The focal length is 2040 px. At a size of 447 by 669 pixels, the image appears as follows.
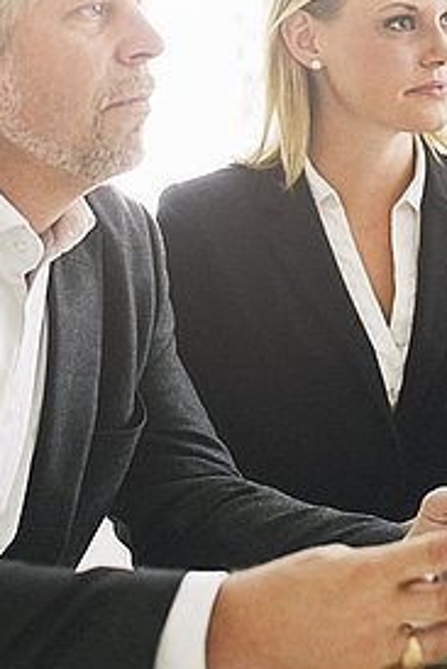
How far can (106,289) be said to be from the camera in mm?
2014

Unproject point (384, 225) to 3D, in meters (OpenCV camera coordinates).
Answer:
(0.22, -0.15, 2.75)

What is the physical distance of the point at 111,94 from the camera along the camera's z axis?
1956mm

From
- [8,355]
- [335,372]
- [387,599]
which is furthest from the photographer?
[335,372]

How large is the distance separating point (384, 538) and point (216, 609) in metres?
0.47

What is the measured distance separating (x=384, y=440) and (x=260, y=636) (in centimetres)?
114

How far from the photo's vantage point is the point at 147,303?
2.06 meters

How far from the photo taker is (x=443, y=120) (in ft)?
8.99

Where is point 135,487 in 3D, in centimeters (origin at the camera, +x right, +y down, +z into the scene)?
(-9, 15, 209)

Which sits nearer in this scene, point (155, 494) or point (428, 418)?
point (155, 494)

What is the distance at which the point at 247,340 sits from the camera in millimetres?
2684

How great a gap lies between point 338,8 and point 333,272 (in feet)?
1.27

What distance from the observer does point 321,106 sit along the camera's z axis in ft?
9.25

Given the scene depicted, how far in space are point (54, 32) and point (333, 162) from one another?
0.89m

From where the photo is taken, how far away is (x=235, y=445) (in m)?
2.69

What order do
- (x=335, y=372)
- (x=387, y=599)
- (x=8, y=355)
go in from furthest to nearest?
(x=335, y=372) > (x=8, y=355) > (x=387, y=599)

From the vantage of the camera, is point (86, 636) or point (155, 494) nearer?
point (86, 636)

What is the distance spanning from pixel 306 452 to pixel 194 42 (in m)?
1.96

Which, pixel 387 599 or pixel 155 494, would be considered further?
pixel 155 494

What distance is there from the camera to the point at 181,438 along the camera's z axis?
6.88ft

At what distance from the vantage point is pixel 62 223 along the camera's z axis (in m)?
1.97

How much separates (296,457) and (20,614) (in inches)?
46.2

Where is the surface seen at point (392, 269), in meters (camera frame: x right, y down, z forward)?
(0.23, -0.09, 2.73)
